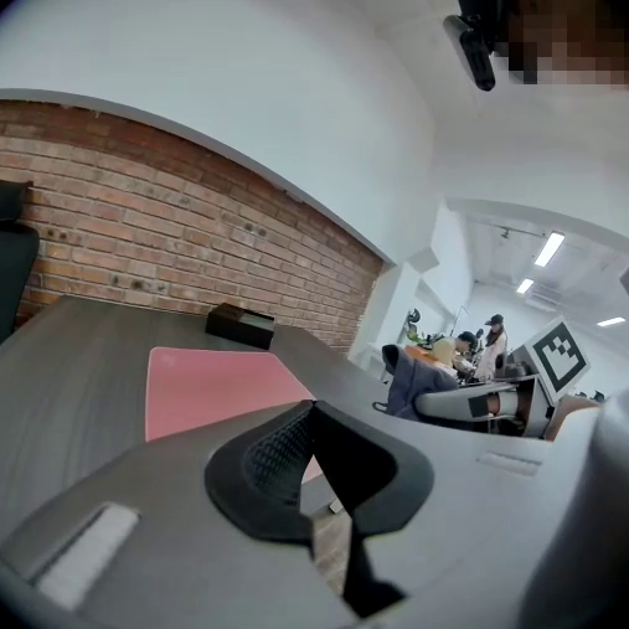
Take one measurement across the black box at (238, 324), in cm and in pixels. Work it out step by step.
Real size ≈ 24.9 cm
Endpoints: (207, 315), (273, 334)
Size in pixels = √((273 − 207)² + (334 − 315)²) = 69 px
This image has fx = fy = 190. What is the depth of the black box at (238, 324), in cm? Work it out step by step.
Depth = focal length × real size ÷ size in pixels = 190 × 24.9 ÷ 69 = 68.6 cm
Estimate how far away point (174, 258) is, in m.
0.63
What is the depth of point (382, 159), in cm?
93.5
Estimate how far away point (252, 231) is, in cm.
78.8
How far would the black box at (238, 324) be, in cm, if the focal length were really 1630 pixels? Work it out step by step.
Depth = focal length × real size ÷ size in pixels = 1630 × 24.9 ÷ 69 = 588.2 cm
